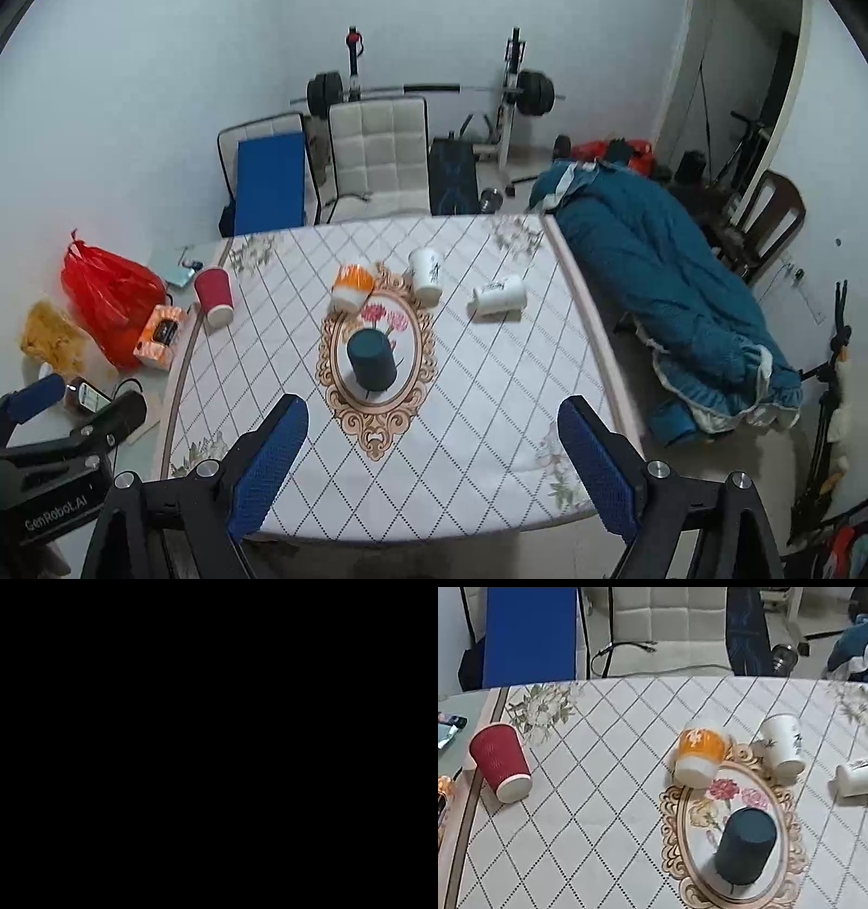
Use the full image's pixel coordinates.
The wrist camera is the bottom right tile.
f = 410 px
What does the dark teal cup @ (745, 848) measure across? Round it. Write numbers in words.
=> six centimetres
Could you figure out which of the red paper cup @ (502, 761) and the dark teal cup @ (745, 848) is farther away?
=> the red paper cup
what is distance between the white cup @ (782, 742) and the table @ (581, 884)
Round it. Write numbers in words.
=> thirty-seven centimetres
